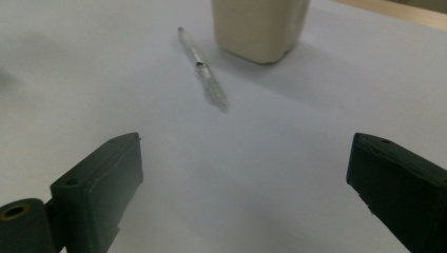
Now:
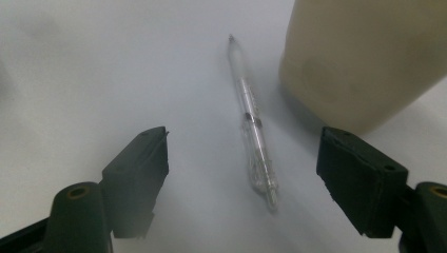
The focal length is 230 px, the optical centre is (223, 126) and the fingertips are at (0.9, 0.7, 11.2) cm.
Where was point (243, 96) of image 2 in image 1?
[193, 55]
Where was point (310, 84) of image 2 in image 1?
[233, 33]
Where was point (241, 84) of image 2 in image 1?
[191, 49]
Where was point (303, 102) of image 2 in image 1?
[235, 52]
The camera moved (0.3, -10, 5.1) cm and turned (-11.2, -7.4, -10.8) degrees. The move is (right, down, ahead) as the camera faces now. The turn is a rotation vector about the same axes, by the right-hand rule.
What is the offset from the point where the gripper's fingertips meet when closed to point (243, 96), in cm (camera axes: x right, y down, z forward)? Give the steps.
Same point in image 1: (193, 55)
Lens distortion: small
With the camera's turn undone = (193, 55) rotated by (11.2, 7.4, 10.8) degrees = (241, 1)
Disparity in y = 1 - 96 = -95 px
Pixels from centre = 1 - 126 = -125 px
Depth = (focal length * move down - pixels from centre * move ahead) / disparity = (230 * (-10) - (-125) * 5.1) / (-95) = (-2300 - (-637.5)) / (-95) = -1662.5 / (-95) = 17.5 cm
Right of the camera = (x - centre x) * depth / focal length = (243 - 223) * 17.5 / 230 = 1.5 cm
Down from the camera = (y - centre y) * depth / focal length = (96 - 126) * 17.5 / 230 = -2.3 cm
Offset = (right, down, depth) - fingertips = (1.5, -2.3, 17.5) - (0.9, 0.7, 11.2) = (0.6, -3.0, 6.3) cm
Between the fingers? no
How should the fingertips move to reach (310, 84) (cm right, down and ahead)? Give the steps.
Same point in image 1: (233, 33)
Lens distortion: small
With the camera's turn undone = (233, 33) rotated by (11.2, 7.4, 10.8) degrees = (290, -20)
Disparity in y = -20 - 84 = -104 px
Pixels from centre = -20 - 126 = -146 px
Depth = (focal length * move down - pixels from centre * move ahead) / disparity = (230 * (-10) - (-146) * 5.1) / (-104) = (-2300 - (-744.6)) / (-104) = -1555.4 / (-104) = 15.0 cm
Right of the camera = (x - centre x) * depth / focal length = (310 - 223) * 15.0 / 230 = 5.7 cm
Down from the camera = (y - centre y) * depth / focal length = (84 - 126) * 15.0 / 230 = -2.7 cm
Offset = (right, down, depth) - fingertips = (5.7, -2.7, 15.0) - (0.9, 0.7, 11.2) = (4.8, -3.4, 3.8) cm
Between the fingers? no
